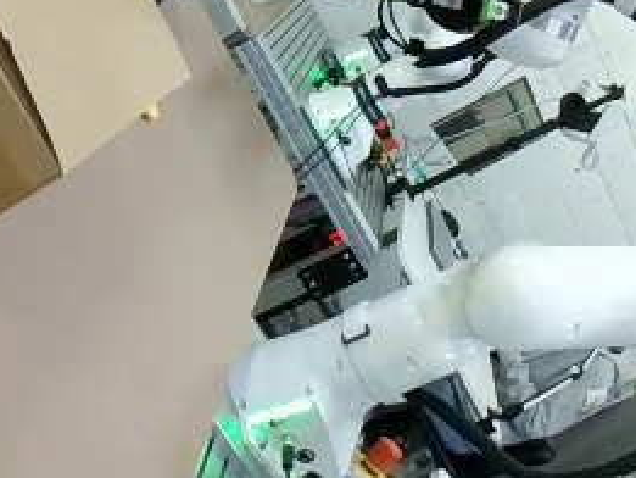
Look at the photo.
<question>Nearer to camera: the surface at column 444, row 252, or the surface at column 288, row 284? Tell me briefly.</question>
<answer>The closer one is the surface at column 288, row 284.</answer>
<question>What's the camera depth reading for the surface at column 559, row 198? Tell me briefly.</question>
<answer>About 3.52 m from the camera.</answer>
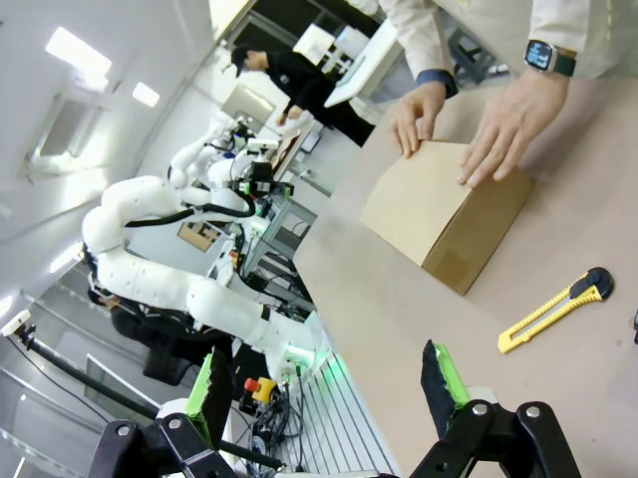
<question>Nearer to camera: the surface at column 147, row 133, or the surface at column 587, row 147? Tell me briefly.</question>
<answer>The closer one is the surface at column 587, row 147.</answer>
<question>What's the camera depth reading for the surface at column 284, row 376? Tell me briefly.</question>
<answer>About 0.98 m from the camera.</answer>
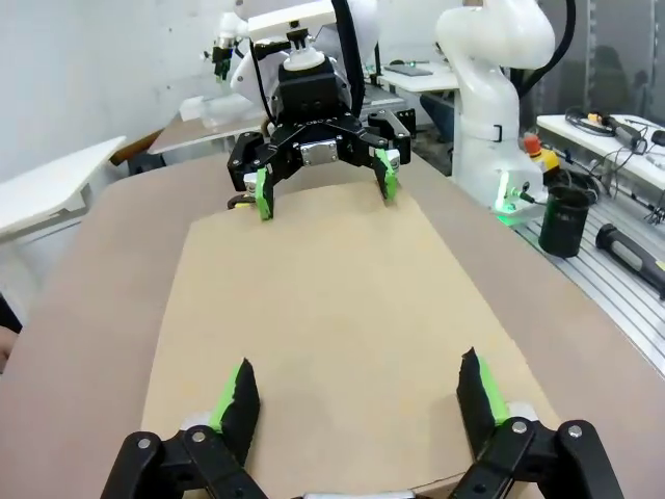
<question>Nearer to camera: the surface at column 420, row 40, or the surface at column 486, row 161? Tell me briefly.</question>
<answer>The closer one is the surface at column 486, row 161.</answer>
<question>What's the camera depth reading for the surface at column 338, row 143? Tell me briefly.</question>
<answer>About 0.32 m from the camera.</answer>
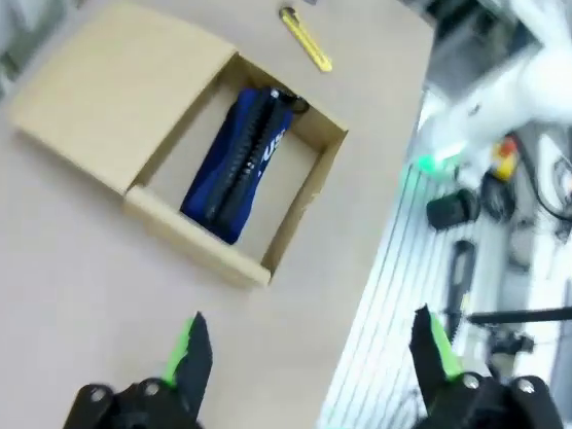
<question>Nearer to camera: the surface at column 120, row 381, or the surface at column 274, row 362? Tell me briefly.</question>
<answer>The closer one is the surface at column 120, row 381.</answer>
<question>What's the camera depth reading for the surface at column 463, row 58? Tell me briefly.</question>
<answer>About 2.17 m from the camera.</answer>
